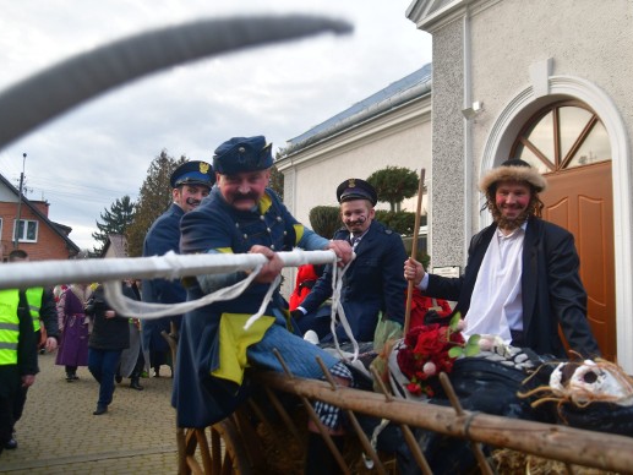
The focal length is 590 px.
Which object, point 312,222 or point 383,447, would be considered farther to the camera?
point 312,222

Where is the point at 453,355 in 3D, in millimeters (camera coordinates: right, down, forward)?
(522, 449, 2213)

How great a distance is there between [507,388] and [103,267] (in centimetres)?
145

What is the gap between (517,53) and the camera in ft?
18.7

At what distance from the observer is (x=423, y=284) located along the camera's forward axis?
11.4 ft

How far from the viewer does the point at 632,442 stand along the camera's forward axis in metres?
1.21

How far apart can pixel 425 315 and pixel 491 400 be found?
1.75m

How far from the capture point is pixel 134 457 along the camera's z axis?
17.7ft

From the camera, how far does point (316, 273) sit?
13.9 feet

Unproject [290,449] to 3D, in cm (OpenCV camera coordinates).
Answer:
(-12, 99, 273)

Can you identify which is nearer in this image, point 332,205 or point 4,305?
point 4,305

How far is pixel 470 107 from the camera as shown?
20.2 feet

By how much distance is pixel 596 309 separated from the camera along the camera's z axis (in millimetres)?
4982

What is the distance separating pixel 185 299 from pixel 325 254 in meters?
1.02

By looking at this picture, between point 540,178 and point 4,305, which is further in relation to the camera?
point 4,305

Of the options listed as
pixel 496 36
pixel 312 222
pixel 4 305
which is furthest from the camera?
pixel 312 222

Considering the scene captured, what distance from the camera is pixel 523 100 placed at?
5634 millimetres

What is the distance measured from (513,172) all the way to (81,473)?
418cm

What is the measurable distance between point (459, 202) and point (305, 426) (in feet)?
13.4

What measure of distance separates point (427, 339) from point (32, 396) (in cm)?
823

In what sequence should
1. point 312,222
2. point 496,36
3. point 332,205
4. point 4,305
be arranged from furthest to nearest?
point 332,205, point 312,222, point 496,36, point 4,305

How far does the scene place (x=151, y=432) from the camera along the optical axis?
6.43 metres

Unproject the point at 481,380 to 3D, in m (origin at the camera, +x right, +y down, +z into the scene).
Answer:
(0.62, 0.54, 2.19)
